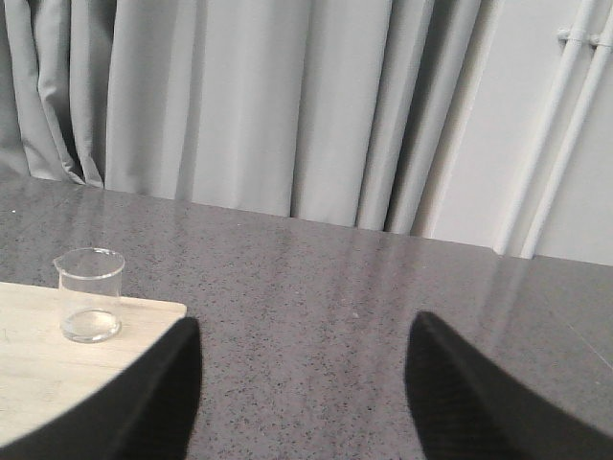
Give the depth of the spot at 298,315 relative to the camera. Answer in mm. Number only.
496
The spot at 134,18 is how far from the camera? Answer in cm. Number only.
65.3
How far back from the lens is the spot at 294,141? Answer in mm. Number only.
740
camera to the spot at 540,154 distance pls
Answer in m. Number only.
0.731
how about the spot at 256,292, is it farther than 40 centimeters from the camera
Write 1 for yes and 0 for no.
1
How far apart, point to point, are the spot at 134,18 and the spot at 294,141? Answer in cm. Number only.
28.0
